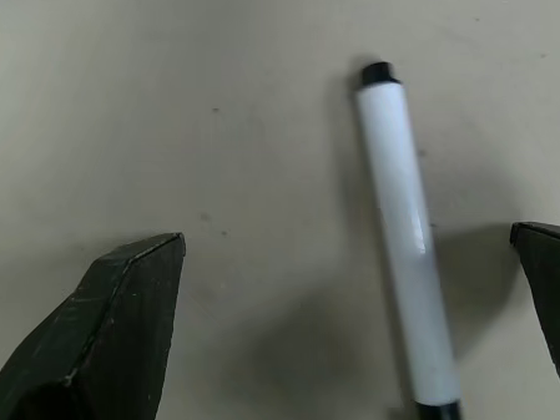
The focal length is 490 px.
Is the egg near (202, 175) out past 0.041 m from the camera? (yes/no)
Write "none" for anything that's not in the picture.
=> none
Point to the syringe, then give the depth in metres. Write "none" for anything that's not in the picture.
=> none
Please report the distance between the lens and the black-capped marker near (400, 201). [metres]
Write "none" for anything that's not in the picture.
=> 0.100 m
